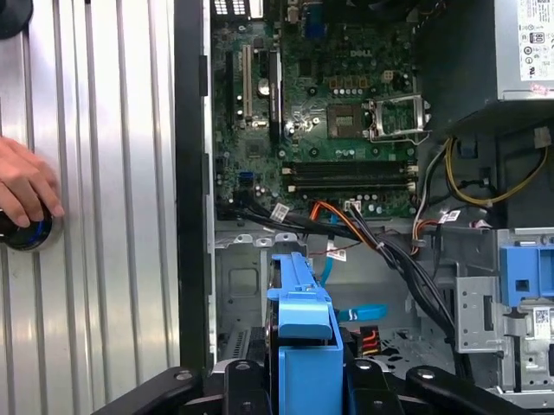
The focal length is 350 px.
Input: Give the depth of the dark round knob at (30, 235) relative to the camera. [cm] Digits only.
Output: 39.7
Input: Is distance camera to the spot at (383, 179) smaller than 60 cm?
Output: yep
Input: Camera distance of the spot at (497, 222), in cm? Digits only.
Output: 41.3
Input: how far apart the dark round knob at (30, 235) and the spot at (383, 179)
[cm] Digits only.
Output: 41.9
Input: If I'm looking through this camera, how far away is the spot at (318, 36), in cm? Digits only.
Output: 42.2
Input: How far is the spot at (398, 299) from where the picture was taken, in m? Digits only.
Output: 0.435
